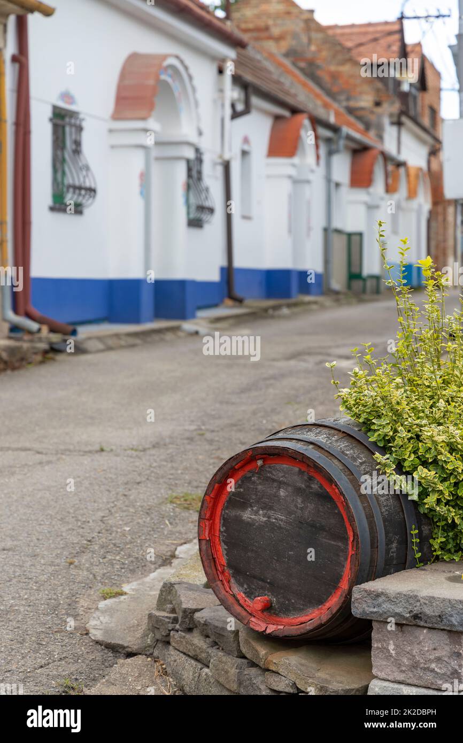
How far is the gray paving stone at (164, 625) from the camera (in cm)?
380.1
